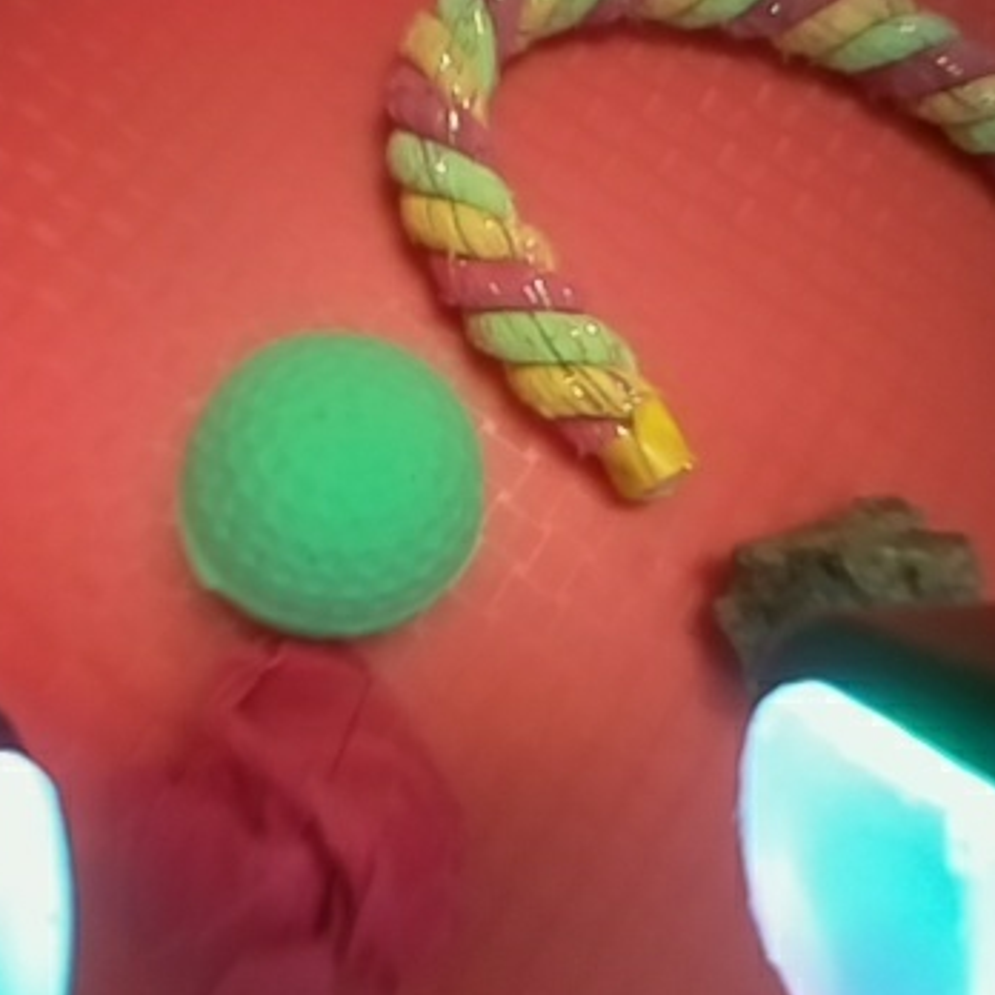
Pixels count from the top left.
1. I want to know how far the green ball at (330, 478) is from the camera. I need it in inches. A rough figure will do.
5
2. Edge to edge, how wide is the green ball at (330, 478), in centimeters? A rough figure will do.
4
